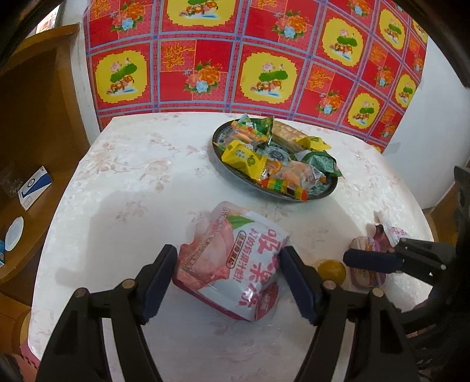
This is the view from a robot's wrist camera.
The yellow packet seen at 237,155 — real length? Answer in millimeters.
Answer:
about 46 millimeters
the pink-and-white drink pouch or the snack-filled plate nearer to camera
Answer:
the pink-and-white drink pouch
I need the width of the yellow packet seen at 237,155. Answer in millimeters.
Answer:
about 25 millimeters
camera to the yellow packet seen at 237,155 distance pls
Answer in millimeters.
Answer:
about 180 millimeters
